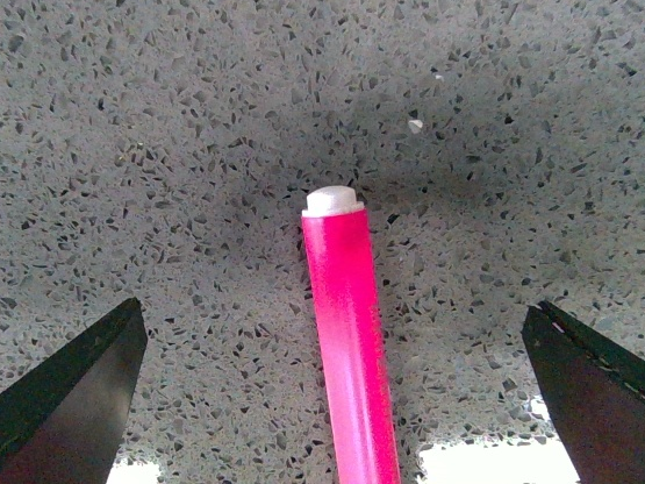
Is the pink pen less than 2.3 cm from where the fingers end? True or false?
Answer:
True.
